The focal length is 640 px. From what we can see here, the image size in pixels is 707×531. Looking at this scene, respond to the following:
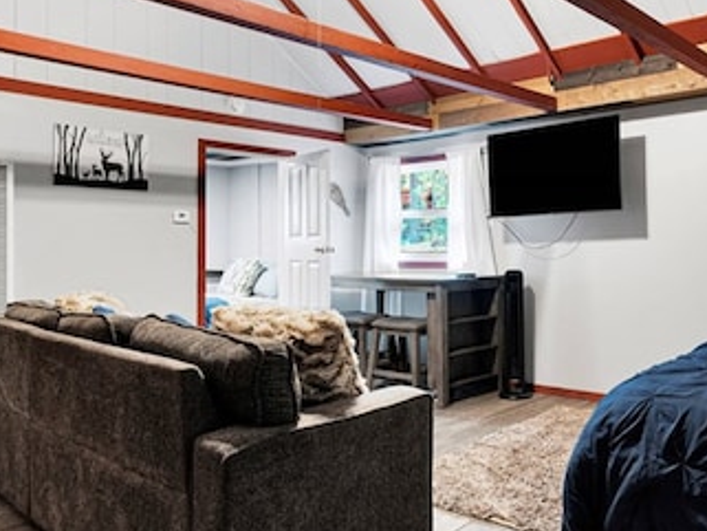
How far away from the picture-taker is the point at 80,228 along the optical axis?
16.4 ft

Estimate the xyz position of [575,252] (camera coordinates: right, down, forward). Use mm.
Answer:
(1773, -105, 4894)

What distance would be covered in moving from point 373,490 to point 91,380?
3.37 ft

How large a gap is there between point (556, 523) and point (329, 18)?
446 centimetres

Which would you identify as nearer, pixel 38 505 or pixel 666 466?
pixel 666 466

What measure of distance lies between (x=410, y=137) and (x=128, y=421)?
4421 mm

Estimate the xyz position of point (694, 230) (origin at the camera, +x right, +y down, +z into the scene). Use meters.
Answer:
(2.39, -0.25, 4.16)

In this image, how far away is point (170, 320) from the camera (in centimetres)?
263

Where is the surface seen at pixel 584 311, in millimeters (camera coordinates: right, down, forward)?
(1819, 365, 4819)

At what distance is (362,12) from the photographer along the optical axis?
5272 millimetres

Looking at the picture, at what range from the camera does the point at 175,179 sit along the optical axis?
17.9 feet

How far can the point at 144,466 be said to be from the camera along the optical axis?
2.13m

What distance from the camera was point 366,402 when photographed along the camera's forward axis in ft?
7.43

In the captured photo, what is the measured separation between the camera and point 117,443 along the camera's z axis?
2.26m

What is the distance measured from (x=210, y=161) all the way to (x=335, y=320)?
701cm

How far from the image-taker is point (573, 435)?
3766 mm

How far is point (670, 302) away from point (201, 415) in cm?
353

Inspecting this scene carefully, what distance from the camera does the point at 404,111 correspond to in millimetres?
6061

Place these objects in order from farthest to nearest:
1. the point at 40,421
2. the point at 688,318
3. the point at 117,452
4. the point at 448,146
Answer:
the point at 448,146 → the point at 688,318 → the point at 40,421 → the point at 117,452

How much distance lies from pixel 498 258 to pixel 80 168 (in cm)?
321

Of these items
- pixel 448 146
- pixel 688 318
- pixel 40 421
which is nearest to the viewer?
pixel 40 421

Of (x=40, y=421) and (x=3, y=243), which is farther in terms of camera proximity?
(x=3, y=243)

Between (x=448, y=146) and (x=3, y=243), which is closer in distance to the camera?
(x=3, y=243)
